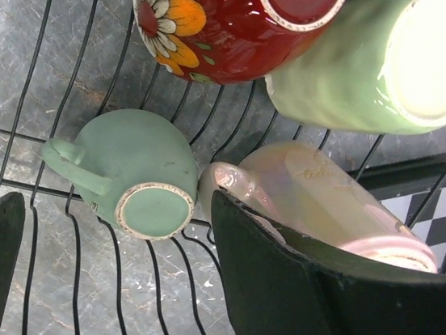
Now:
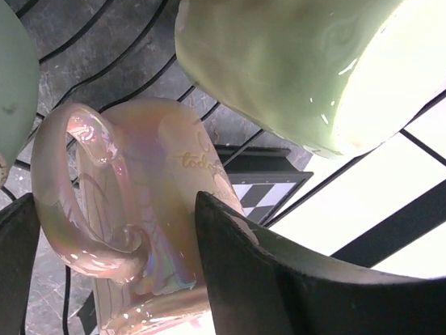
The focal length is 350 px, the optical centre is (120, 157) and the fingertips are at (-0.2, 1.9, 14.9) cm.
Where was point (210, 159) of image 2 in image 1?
[328, 168]
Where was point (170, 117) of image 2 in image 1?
[291, 152]
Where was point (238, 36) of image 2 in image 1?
[308, 82]
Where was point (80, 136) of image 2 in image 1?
[225, 184]
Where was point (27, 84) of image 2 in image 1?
[188, 158]
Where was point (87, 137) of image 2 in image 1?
[230, 183]
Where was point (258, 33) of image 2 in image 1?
[318, 76]
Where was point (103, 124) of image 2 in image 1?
[239, 171]
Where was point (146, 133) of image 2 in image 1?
[274, 166]
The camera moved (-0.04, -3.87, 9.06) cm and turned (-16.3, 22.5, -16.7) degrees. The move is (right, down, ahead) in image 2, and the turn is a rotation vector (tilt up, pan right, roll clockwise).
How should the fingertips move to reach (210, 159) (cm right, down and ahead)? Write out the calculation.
In image 1: (328, 168)
Lens distortion: small
With the camera's turn undone = (328, 168) rotated by (16.3, -22.5, 16.7) degrees = (176, 106)
Shift in y = 106 - 159 = -53 px
Pixels from centre = 106 - 157 = -51 px
Depth = (focal length × move down - pixels from centre × move ahead) / shift = (350 × (-3.87) - (-51) × 9.06) / (-53) = (-1354.5 - (-462.06)) / (-53) = -892.44 / (-53) = 16.8 cm
Right of the camera = (x - centre x) × depth / focal length = (210 - 120) × 16.8 / 350 = 4.3 cm
Down from the camera = (y - centre y) × depth / focal length = (159 - 157) × 16.8 / 350 = 0.1 cm
From the fingertips = (right, down, depth) - fingertips = (4.3, 0.1, 16.8) - (-0.2, 1.9, 14.9) = (4.5, -1.8, 1.9) cm
Would closing now pinch that exact spot? no
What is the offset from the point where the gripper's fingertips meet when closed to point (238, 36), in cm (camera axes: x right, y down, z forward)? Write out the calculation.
In image 1: (308, 82)
Lens distortion: small
With the camera's turn undone = (308, 82) rotated by (16.3, -22.5, 16.7) degrees = (190, 24)
Shift in x = 190 - 238 = -48 px
Pixels from centre = 190 - 120 = 70 px
Depth = (focal length × move right - pixels from centre × move ahead) / shift = (350 × (-0.04) - 70 × 9.06) / (-48) = (-14 - 634.2) / (-48) = -648.2 / (-48) = 13.5 cm
Right of the camera = (x - centre x) × depth / focal length = (238 - 120) × 13.5 / 350 = 4.6 cm
Down from the camera = (y - centre y) × depth / focal length = (36 - 157) × 13.5 / 350 = -4.7 cm
From the fingertips = (right, down, depth) - fingertips = (4.6, -4.7, 13.5) - (-0.2, 1.9, 14.9) = (4.8, -6.6, -1.4) cm
Would closing now pinch that exact spot? no
